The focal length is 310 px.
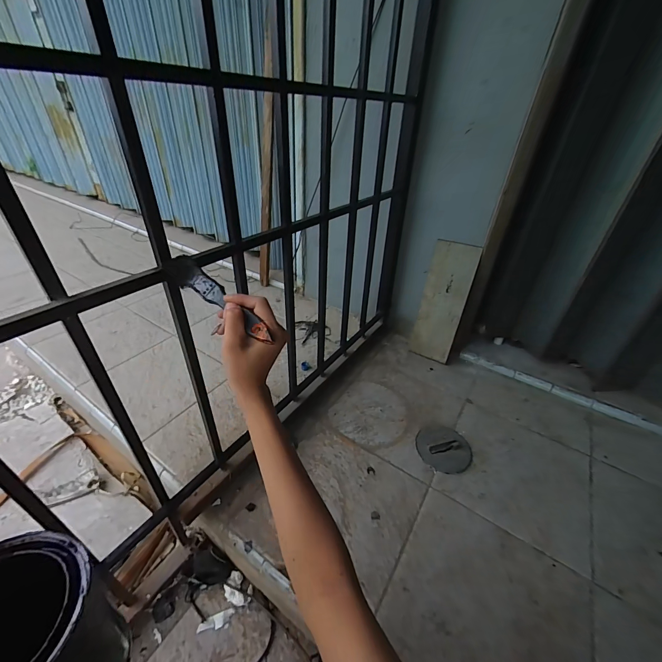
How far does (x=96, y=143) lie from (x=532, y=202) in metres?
2.043

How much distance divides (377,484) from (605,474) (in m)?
0.520

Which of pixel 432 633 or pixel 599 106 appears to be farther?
pixel 599 106

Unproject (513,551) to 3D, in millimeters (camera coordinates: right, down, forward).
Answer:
(337, 406, 579)

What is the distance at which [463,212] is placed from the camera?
81.4cm

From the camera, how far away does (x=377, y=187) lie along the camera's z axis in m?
0.761

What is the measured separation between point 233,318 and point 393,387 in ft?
2.221

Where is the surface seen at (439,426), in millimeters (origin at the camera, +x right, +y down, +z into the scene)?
(276, 244, 800)

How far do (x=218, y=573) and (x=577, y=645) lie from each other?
0.615 metres

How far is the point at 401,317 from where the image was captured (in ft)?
3.448

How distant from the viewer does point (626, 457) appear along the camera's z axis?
73.2 cm

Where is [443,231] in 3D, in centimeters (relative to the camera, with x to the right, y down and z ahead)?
(30.9, -27.3, 86.1)

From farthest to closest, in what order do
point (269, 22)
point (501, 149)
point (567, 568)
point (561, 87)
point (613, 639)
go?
1. point (501, 149)
2. point (561, 87)
3. point (567, 568)
4. point (613, 639)
5. point (269, 22)

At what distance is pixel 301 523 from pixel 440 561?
0.385m

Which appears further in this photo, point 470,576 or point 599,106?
point 599,106

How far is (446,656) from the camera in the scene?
468 mm

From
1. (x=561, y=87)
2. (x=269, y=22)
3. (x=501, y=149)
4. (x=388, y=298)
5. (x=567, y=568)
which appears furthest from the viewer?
(x=388, y=298)

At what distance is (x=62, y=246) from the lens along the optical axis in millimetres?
1504

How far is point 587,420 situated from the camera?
0.810 metres

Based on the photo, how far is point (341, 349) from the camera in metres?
0.921

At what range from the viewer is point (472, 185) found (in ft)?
2.540

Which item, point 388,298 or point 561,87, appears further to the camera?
point 388,298

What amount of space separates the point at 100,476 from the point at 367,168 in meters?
0.972
